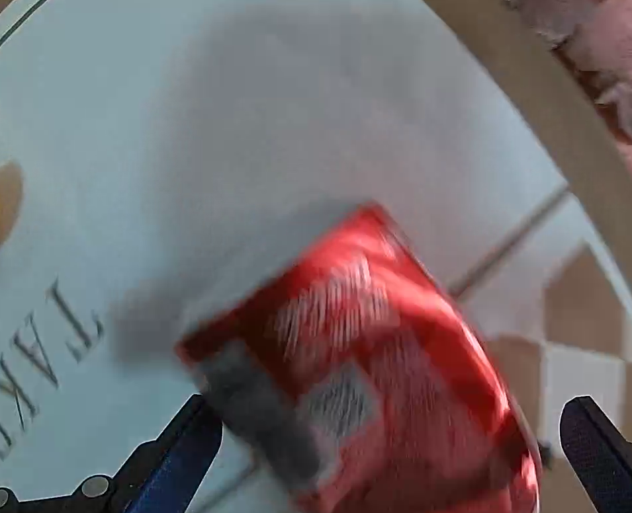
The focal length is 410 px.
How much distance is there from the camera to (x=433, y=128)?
148 mm

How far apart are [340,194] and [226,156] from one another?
0.147 feet

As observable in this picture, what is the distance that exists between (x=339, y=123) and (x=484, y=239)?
71 mm

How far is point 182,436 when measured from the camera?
0.087 metres

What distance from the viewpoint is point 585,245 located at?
0.490ft

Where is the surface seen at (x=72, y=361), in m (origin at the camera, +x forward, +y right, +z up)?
(0.144, -0.104, -0.040)

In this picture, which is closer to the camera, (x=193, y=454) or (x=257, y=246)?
(x=193, y=454)

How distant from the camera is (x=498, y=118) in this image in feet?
0.487

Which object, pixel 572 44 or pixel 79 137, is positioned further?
pixel 572 44

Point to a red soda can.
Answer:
(374, 396)

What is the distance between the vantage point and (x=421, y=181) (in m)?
0.147

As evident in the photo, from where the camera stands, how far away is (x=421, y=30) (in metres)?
0.147

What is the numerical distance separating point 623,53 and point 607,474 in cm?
69.5

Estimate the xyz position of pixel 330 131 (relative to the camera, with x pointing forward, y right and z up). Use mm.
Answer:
(147, 4, 46)

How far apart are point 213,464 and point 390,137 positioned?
0.476 ft

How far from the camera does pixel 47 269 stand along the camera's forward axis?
144 millimetres

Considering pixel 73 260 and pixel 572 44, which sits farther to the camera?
pixel 572 44

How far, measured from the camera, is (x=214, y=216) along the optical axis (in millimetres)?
146
